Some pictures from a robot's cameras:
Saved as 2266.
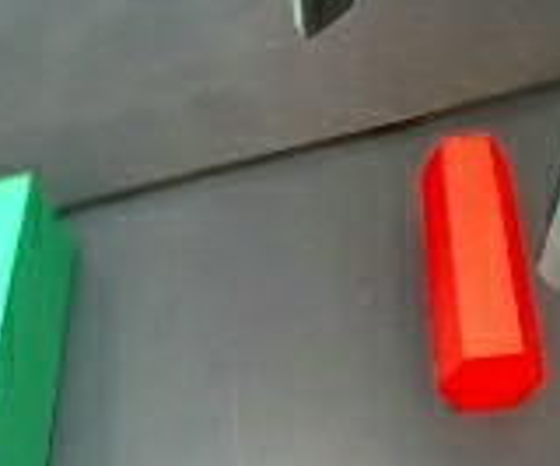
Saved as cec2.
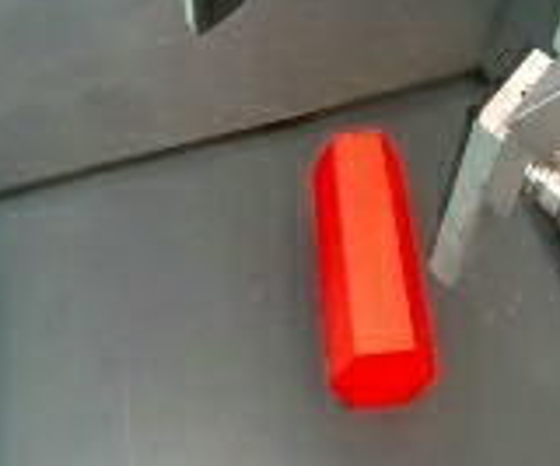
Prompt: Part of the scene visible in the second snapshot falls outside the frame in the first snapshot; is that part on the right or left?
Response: Right.

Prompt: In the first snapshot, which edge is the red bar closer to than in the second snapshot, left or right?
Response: Right.

